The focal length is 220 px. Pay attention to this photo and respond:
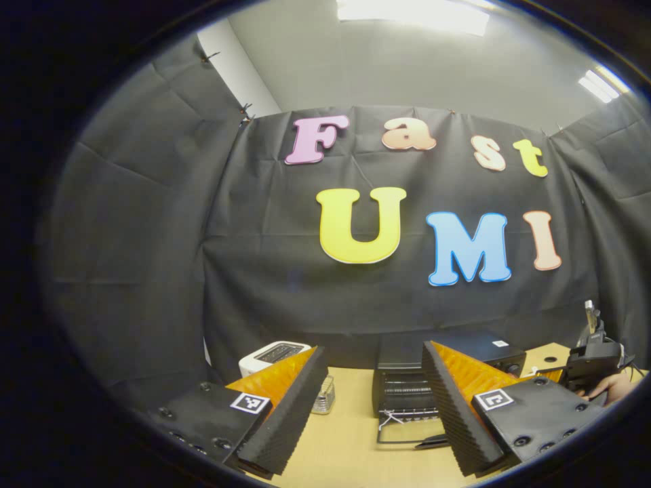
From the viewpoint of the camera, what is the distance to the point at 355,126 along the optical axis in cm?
97.3

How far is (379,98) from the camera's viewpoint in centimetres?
181.7

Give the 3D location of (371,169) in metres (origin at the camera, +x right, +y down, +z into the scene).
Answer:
(0.187, -0.372, 0.877)

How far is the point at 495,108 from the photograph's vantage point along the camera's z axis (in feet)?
4.313

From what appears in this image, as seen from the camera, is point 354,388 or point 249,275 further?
point 249,275

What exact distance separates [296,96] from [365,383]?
2.898 m

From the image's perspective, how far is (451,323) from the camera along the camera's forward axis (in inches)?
25.53

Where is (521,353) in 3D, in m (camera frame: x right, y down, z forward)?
(0.414, 0.283, 0.268)

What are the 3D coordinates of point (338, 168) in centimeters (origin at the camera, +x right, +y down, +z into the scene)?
(4.7, -37.8, 90.5)

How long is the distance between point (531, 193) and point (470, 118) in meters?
0.631

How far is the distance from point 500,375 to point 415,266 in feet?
2.336

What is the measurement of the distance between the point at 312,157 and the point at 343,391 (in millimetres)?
1074

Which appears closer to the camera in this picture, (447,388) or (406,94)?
(447,388)

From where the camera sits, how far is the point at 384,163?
0.872m

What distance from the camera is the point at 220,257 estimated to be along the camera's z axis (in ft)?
2.751

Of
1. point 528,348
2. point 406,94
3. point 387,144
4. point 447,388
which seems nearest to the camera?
point 447,388

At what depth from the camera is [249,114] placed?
1.433 m

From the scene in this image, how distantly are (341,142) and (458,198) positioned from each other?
62.1 cm

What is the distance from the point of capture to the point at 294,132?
3.362ft

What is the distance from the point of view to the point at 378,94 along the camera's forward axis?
1.760 m

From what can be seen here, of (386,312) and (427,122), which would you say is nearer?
(386,312)

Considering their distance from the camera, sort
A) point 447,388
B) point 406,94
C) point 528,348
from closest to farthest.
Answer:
point 447,388
point 528,348
point 406,94

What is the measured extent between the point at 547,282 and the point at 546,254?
0.482 feet
